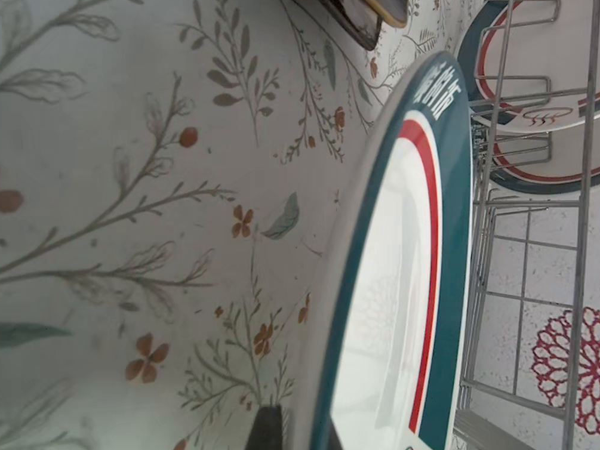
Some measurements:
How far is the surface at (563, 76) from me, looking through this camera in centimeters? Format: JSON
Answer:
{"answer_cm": 32.8}
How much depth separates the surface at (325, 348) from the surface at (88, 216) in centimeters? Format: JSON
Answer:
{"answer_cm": 3.3}
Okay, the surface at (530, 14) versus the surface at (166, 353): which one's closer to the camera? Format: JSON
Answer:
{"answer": "surface at (166, 353)"}
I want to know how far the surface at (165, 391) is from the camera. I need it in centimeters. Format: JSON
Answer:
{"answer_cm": 13.0}
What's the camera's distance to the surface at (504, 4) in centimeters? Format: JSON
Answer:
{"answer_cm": 38.6}
